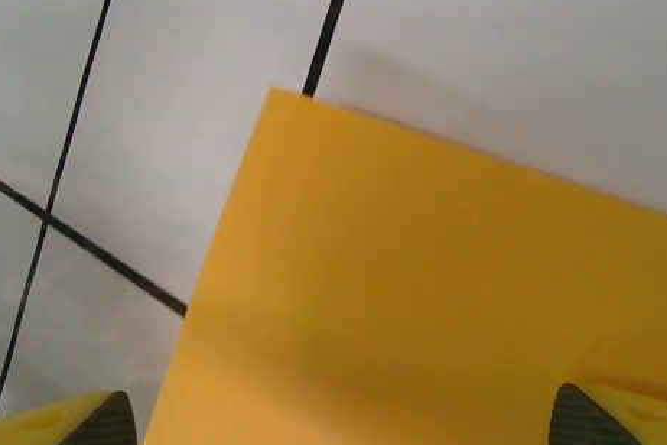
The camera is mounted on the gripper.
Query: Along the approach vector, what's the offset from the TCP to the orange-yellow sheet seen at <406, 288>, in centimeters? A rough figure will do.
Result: 3 cm.
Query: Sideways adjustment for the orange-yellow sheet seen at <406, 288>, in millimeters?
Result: 13 mm right.
